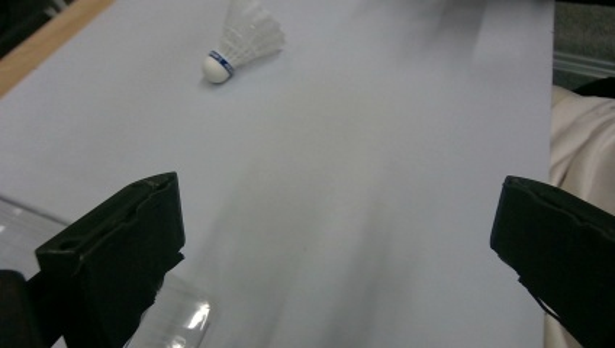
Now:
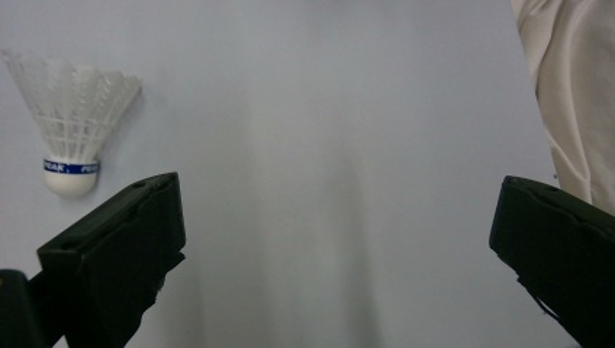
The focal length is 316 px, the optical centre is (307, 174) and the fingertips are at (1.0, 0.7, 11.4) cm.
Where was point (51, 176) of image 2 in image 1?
[209, 59]
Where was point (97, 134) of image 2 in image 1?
[246, 52]
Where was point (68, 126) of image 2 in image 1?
[236, 37]
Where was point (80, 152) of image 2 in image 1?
[232, 55]
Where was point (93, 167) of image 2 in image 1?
[230, 69]
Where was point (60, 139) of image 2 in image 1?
[227, 42]
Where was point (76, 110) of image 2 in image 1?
[246, 30]
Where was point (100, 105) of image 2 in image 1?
[259, 35]
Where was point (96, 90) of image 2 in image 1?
[262, 25]
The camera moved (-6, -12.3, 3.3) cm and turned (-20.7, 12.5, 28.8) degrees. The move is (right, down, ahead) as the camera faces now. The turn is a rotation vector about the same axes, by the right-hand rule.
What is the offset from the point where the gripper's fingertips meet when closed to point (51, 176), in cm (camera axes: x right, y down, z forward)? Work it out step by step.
In image 1: (209, 59)
Lens distortion: small
Without the rotation = (209, 59) rotated by (20.7, -12.5, -28.8) degrees = (2, -7)
Disparity in y = -7 - 176 = -183 px
Pixels from centre = -7 - 174 = -181 px
Depth = (focal length * move down - pixels from centre * move ahead) / disparity = (316 * (-12.3) - (-181) * 3.3) / (-183) = (-3886.8 - (-597.3)) / (-183) = -3289.5 / (-183) = 18.0 cm
Right of the camera: about -14.8 cm
Down from the camera: about 0.1 cm
Offset = (right, down, depth) - fingertips = (-14.8, 0.1, 18.0) - (1.0, 0.7, 11.4) = (-15.8, -0.6, 6.6) cm
If I closed now, would that point be between the fingertips? no
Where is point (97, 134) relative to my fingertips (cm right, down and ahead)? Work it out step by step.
In image 1: (246, 52)
Lens distortion: small
Without the rotation = (246, 52) rotated by (20.7, -12.5, -28.8) degrees = (42, -39)
Disparity in y = -39 - 134 = -173 px
Pixels from centre = -39 - 174 = -213 px
Depth = (focal length * move down - pixels from centre * move ahead) / disparity = (316 * (-12.3) - (-213) * 3.3) / (-173) = (-3886.8 - (-702.9)) / (-173) = -3183.9 / (-173) = 18.4 cm
Right of the camera: about -12.4 cm
Down from the camera: about -2.4 cm
Offset = (right, down, depth) - fingertips = (-12.4, -2.4, 18.4) - (1.0, 0.7, 11.4) = (-13.4, -3.1, 7.0) cm
If I closed now, would that point be between the fingertips? no
